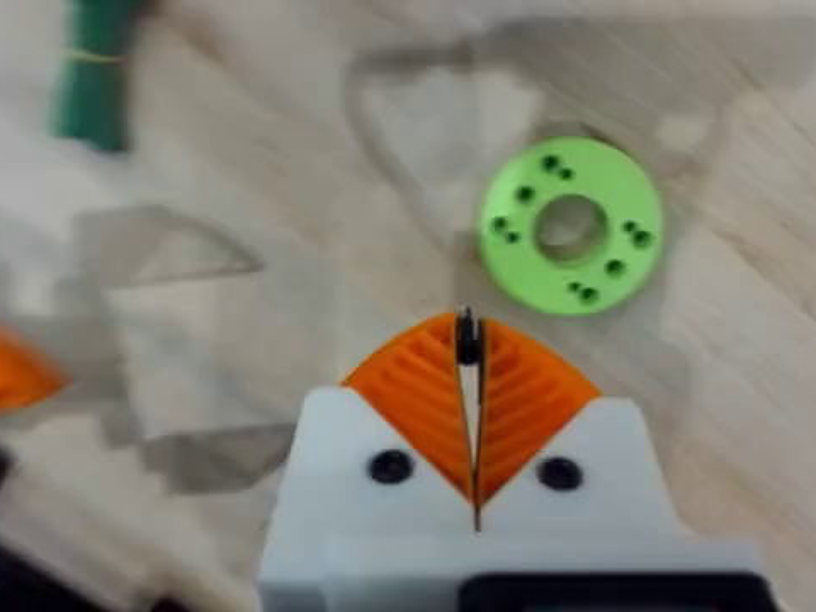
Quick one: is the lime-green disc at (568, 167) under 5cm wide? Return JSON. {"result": false}
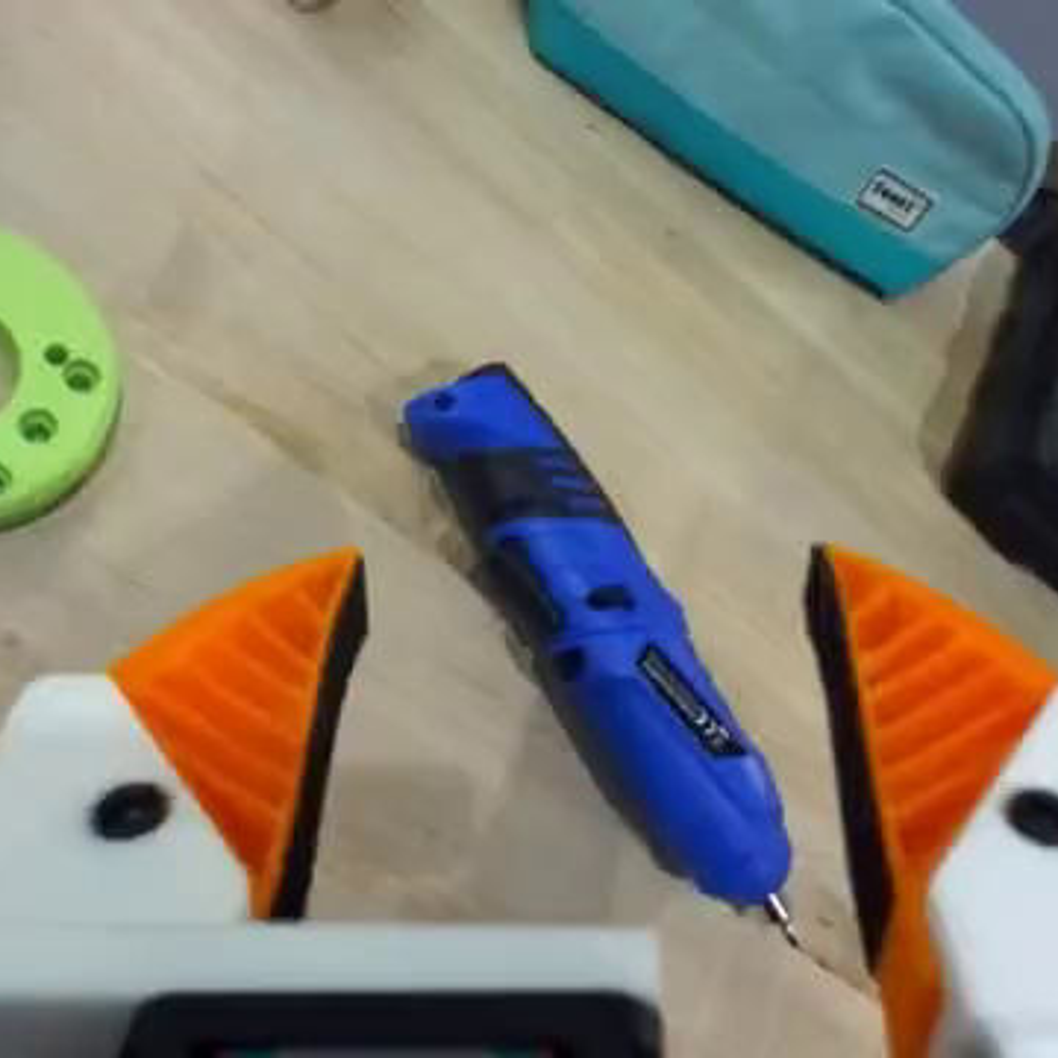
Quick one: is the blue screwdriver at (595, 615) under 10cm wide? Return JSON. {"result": true}
